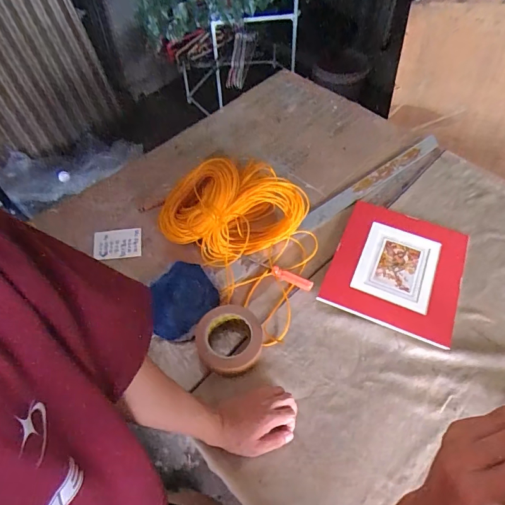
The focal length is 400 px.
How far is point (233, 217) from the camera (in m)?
0.776
